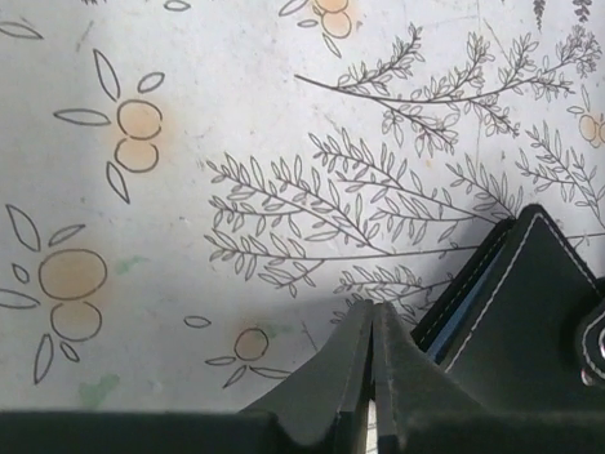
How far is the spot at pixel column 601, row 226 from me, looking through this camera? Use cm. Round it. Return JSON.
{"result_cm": 19}

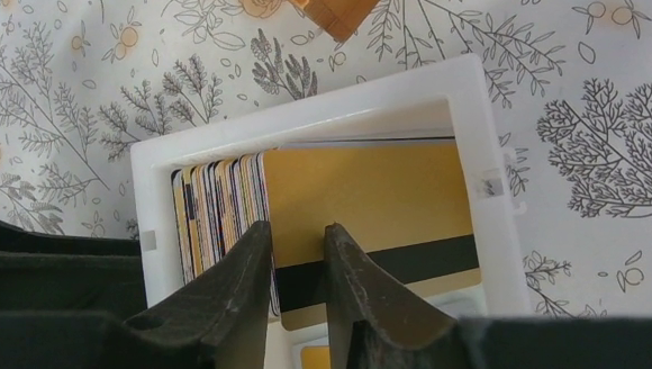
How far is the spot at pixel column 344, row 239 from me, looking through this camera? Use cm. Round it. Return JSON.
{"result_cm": 13}

